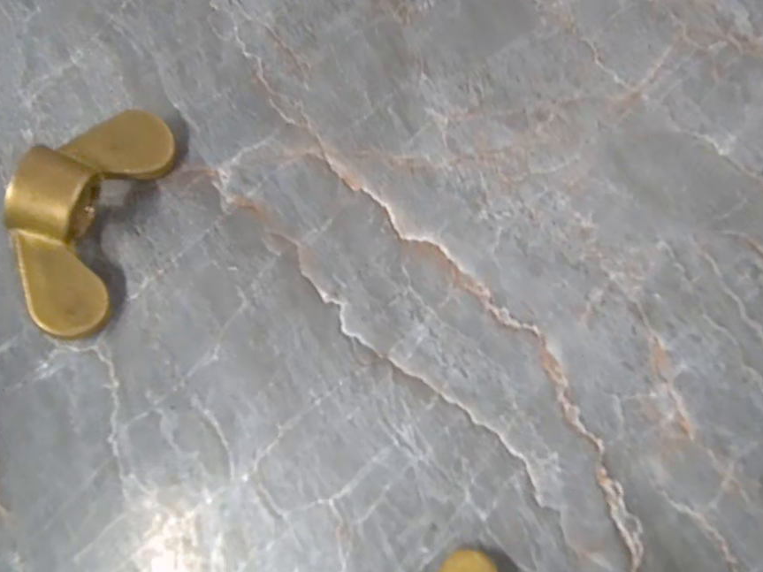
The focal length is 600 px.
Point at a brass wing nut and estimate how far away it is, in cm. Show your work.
Position in the image: (125, 145)
Opposite edges: (31, 315), (117, 115)
Span in pixels = √((117 - 31)² + (315 - 115)²) = 218 px
Actual span ≈ 4.5 cm
Depth = focal length · actual span / span in pixels = 600 · 4.5 / 218 = 12.4 cm
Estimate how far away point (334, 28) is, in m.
0.14
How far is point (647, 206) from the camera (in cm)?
12.0
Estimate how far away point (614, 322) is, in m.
0.11
